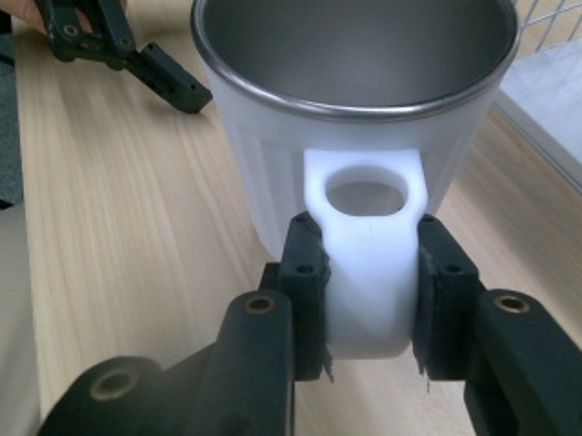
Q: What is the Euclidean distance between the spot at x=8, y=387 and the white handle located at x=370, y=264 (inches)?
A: 10.2 in
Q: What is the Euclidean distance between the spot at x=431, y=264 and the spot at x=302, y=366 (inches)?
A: 1.3 in
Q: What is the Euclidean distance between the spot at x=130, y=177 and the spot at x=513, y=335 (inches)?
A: 7.9 in
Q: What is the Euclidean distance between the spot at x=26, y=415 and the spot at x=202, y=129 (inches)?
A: 7.4 in
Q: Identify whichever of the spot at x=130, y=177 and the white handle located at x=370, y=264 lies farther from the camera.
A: the spot at x=130, y=177
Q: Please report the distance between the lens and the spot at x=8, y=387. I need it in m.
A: 0.242 m
